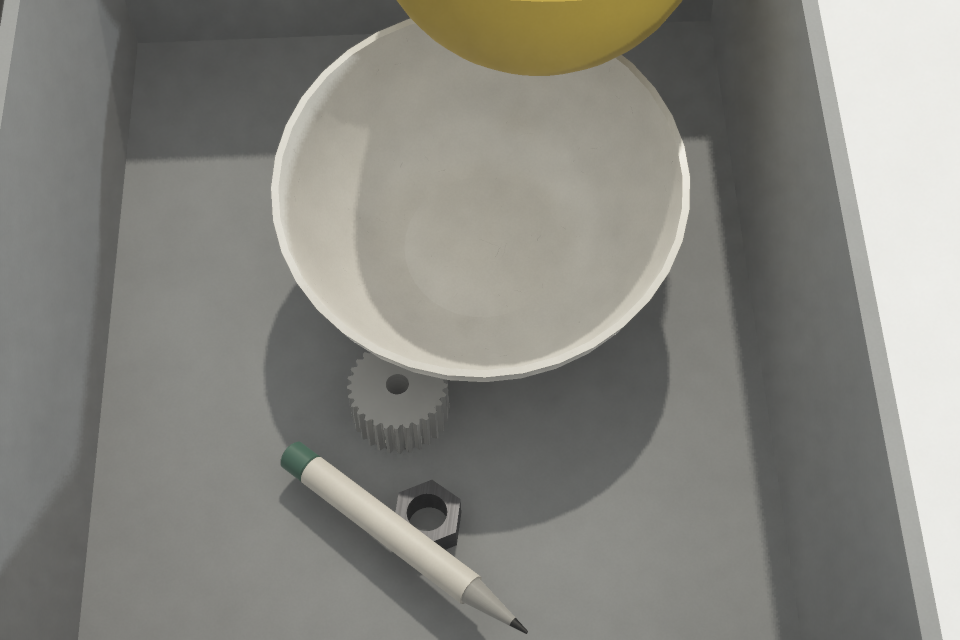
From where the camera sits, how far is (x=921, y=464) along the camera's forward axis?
26.24 inches

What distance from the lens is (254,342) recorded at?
700 millimetres

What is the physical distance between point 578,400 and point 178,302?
18.6cm

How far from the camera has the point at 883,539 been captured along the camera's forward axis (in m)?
0.490

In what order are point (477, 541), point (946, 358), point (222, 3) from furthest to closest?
point (222, 3)
point (946, 358)
point (477, 541)

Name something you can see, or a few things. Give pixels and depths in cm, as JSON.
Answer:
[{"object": "gear", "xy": [396, 404], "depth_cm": 65.6}, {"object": "nut", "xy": [435, 500], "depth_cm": 64.9}]

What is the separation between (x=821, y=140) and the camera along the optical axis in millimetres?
554

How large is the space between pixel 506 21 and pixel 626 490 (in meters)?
0.205

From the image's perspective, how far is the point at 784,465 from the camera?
0.645 metres

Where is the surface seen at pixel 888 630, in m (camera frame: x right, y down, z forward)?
(0.127, 0.096, 0.488)

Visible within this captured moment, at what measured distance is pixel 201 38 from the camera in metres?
0.790

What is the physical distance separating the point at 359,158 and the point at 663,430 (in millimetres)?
179

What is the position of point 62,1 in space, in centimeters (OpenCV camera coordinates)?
(-17.1, -13.1, 64.5)

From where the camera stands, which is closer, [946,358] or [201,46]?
[946,358]

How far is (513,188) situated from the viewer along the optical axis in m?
0.710

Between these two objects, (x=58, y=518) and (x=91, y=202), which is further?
(x=91, y=202)

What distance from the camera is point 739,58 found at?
71.2 cm

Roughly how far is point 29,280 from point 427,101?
207 mm
